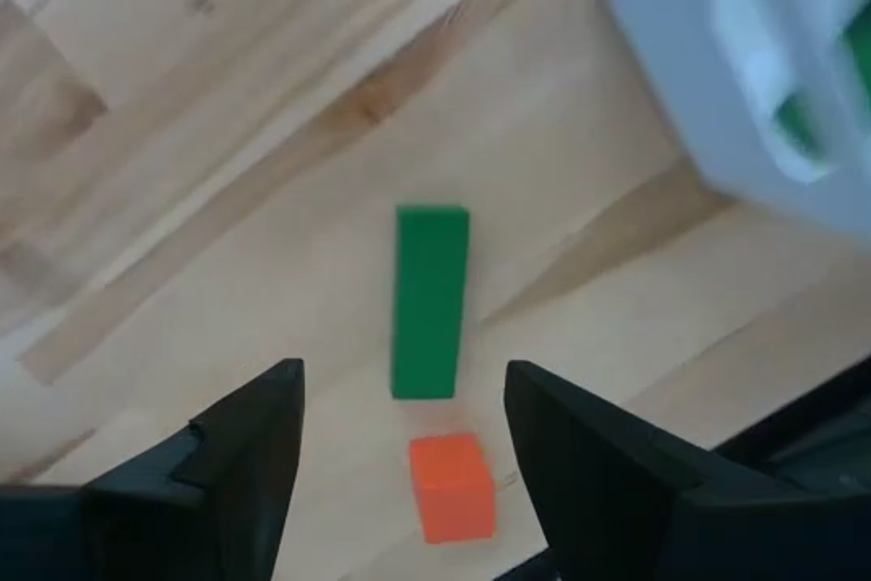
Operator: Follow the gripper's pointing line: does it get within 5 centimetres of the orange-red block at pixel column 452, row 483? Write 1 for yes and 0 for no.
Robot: 0
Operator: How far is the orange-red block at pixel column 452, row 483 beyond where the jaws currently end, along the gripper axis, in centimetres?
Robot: Approx. 7 centimetres.
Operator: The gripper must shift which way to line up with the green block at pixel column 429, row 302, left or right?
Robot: Easy: right.
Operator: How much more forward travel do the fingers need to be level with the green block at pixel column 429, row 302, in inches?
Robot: Close to 4 inches.
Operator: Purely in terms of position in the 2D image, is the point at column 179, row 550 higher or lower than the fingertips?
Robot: In the 2D image, the point at column 179, row 550 appears lower than the fingertips.
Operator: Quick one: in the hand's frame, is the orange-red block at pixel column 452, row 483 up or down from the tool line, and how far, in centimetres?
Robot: The gripper should go 9 centimetres down.
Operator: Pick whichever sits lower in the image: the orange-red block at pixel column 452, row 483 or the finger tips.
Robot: The orange-red block at pixel column 452, row 483 is lower in the image.
